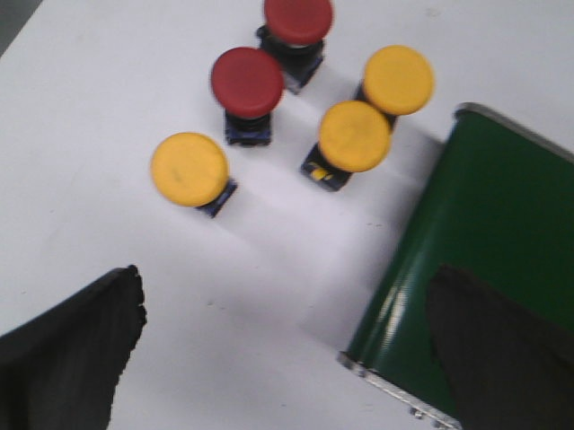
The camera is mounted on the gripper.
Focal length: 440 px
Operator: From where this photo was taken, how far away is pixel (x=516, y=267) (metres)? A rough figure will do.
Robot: ~0.23 m
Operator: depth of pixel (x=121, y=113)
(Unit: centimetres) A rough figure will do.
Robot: ~29 cm
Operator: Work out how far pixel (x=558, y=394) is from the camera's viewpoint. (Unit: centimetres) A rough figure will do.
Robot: ~7 cm
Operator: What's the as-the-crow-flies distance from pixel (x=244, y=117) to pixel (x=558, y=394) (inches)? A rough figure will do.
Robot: ~7 in
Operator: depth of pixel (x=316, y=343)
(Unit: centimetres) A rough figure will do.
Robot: ~29 cm
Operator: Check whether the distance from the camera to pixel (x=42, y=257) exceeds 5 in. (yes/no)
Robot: yes
